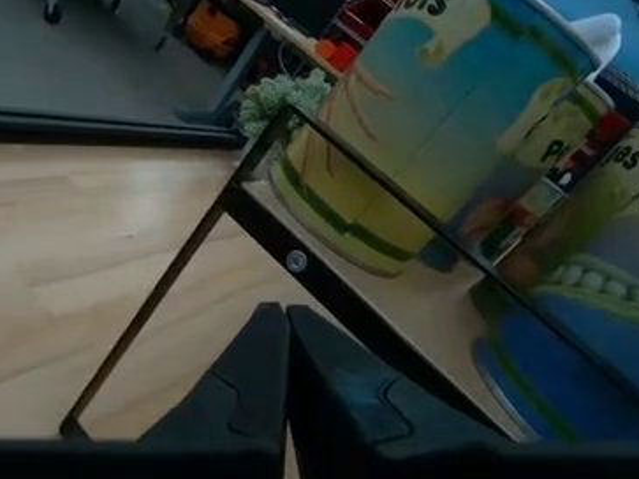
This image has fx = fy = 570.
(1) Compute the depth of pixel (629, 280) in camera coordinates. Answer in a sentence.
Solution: The depth of pixel (629, 280) is 0.172 meters.
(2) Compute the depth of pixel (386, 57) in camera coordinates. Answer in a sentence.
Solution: The depth of pixel (386, 57) is 0.172 meters.
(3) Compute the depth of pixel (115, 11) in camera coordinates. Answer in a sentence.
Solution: The depth of pixel (115, 11) is 4.184 meters.
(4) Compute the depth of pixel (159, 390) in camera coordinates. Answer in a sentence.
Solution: The depth of pixel (159, 390) is 0.297 meters.
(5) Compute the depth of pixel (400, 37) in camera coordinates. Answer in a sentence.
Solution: The depth of pixel (400, 37) is 0.171 meters.
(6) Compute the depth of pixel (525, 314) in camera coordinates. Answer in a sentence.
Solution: The depth of pixel (525, 314) is 0.183 meters.
